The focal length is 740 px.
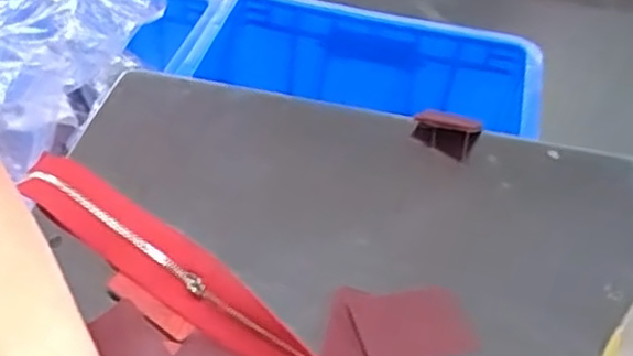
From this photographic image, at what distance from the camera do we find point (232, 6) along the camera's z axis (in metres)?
0.902

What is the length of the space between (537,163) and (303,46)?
54.0cm

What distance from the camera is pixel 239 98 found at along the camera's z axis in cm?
47.0

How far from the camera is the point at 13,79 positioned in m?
0.687

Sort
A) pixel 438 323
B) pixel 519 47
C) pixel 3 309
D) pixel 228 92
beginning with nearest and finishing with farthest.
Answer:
1. pixel 3 309
2. pixel 438 323
3. pixel 228 92
4. pixel 519 47

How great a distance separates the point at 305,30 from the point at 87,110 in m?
0.285

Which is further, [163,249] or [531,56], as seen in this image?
[531,56]

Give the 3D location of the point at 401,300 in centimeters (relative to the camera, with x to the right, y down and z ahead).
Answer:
(3.9, 5.8, 36.7)

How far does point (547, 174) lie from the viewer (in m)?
0.437

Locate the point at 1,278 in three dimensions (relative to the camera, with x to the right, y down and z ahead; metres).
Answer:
(-0.116, 0.037, 0.267)

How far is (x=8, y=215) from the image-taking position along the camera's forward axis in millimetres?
288

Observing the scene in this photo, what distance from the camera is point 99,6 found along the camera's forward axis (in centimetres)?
68.1

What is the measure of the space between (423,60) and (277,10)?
186mm

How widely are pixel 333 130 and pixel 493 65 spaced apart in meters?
0.499

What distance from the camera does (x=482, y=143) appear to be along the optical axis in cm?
45.9

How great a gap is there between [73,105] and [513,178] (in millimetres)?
579

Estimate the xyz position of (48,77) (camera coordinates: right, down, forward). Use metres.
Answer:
(-0.253, -0.095, 0.679)

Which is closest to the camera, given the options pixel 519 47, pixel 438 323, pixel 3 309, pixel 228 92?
pixel 3 309

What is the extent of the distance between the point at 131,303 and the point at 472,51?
2.132ft

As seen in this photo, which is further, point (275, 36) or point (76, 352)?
point (275, 36)

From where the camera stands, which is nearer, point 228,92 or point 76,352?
point 76,352

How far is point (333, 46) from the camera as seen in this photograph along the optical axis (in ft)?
3.057

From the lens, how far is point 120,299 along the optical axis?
1.141ft
